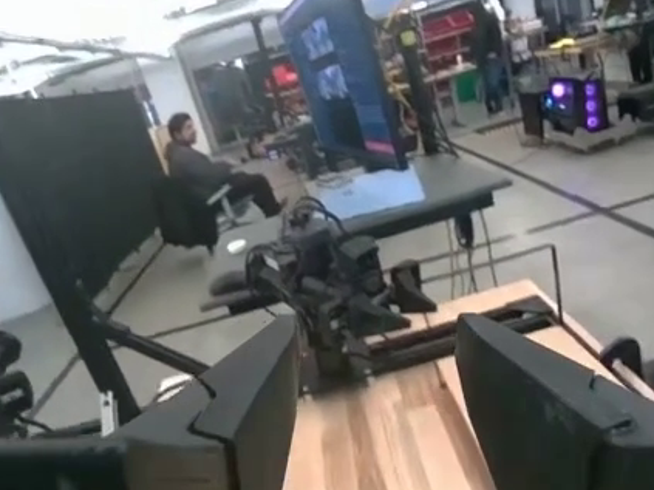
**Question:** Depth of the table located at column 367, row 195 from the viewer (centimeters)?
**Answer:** Depth: 134.6 cm.

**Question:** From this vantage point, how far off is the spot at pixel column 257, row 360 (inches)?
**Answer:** I'd say 3.2 in.

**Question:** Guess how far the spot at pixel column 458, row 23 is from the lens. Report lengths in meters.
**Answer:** That's 5.019 m.

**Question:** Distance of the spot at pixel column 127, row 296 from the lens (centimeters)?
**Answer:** Close to 421.2 cm.

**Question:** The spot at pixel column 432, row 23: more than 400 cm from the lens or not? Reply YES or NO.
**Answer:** YES

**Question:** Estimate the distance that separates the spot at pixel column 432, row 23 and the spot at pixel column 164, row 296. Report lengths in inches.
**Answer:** I'd say 145.0 in.

